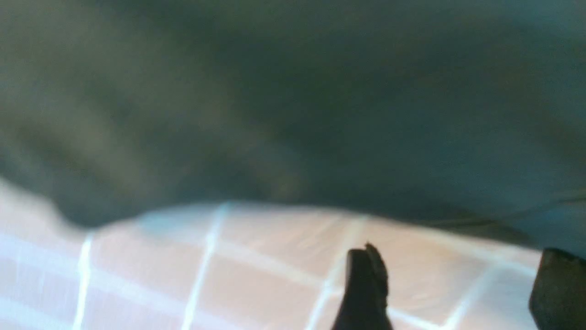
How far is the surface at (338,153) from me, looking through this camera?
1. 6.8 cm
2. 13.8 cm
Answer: 2.
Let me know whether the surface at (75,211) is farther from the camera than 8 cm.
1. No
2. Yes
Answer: 2.
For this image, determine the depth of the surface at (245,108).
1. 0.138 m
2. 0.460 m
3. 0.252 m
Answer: 1.
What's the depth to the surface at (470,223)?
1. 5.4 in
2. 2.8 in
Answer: 1.
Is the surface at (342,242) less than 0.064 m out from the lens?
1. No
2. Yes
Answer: 1.
